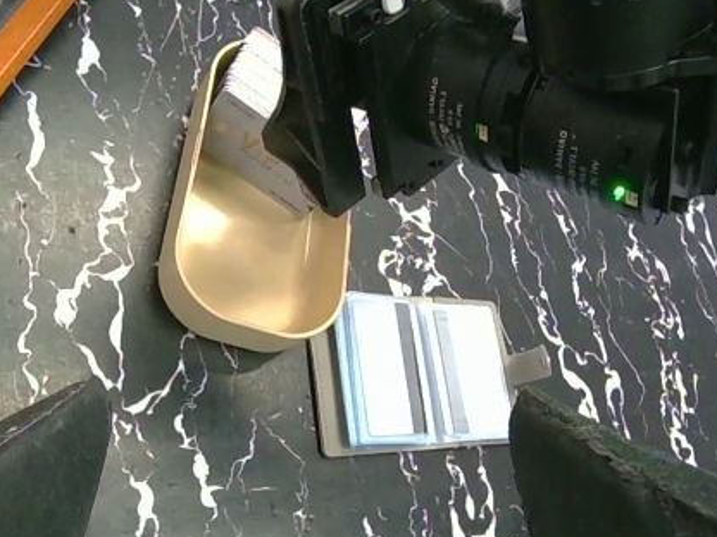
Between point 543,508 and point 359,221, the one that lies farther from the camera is point 359,221.
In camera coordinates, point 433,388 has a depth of seventeen inches.
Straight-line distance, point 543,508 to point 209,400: eleven inches.
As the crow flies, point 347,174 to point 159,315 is six inches.
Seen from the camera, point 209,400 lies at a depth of fourteen inches.
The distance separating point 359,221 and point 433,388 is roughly five inches.
